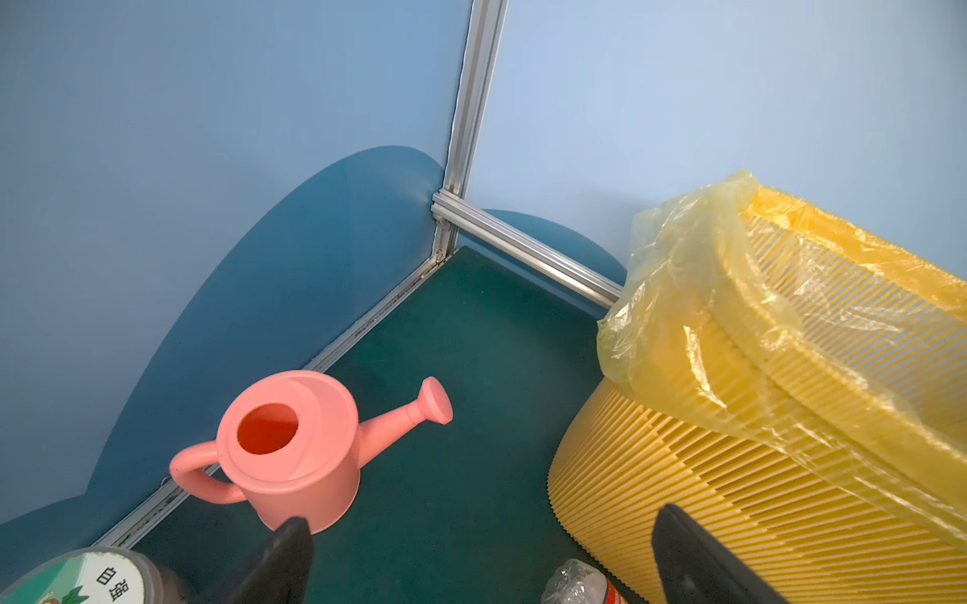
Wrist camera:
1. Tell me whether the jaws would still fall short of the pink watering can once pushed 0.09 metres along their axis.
Yes
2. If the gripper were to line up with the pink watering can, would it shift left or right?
For the pink watering can, it's left.
